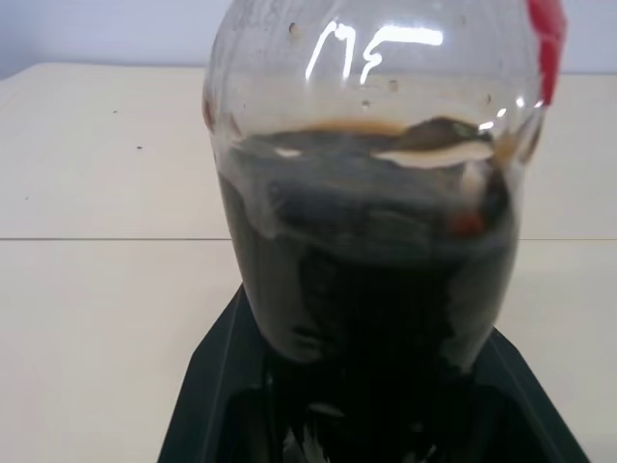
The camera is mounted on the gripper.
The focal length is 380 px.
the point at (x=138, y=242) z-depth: 21.3 cm
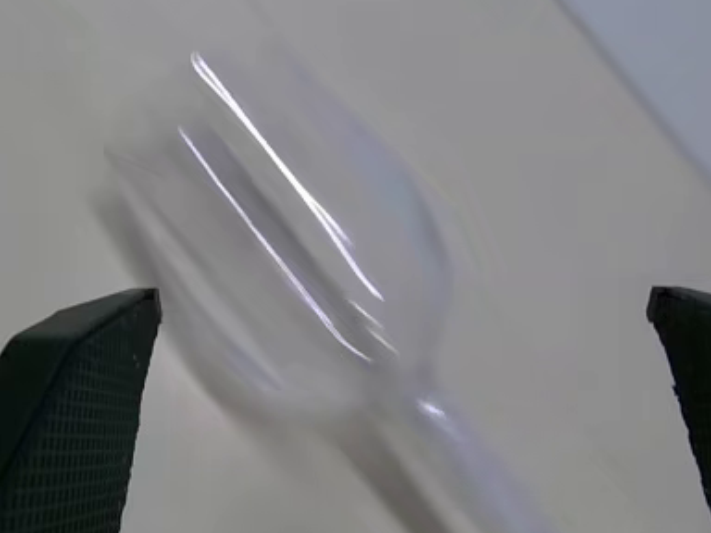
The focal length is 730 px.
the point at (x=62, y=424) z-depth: 6.8 cm
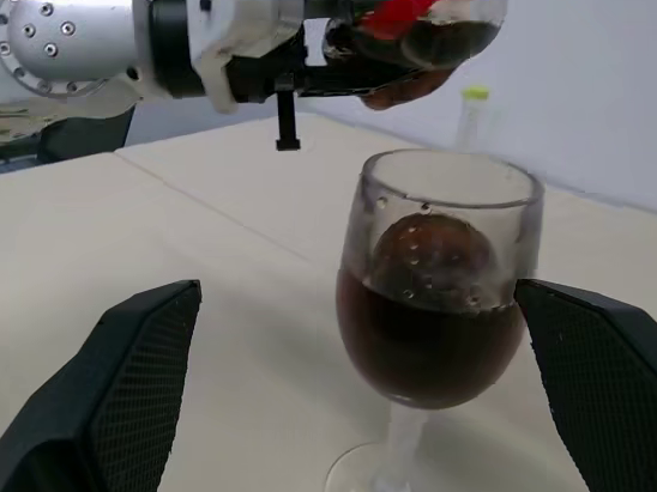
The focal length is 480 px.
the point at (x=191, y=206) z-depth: 52.2 cm
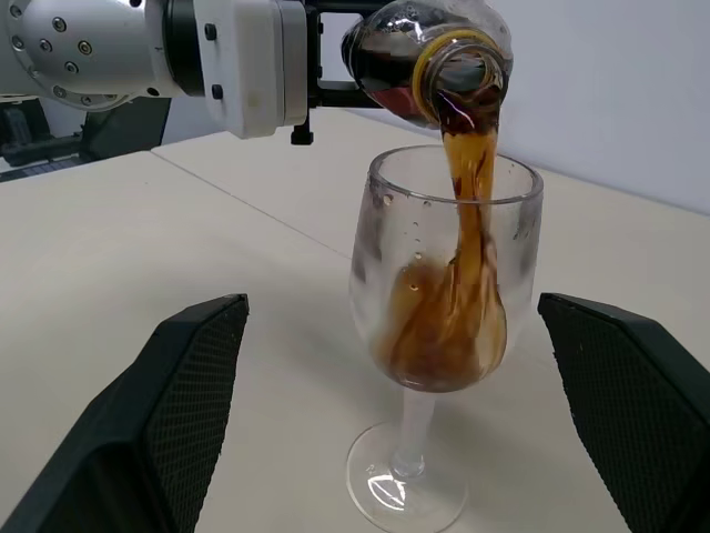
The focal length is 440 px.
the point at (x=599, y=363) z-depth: 7.9 cm
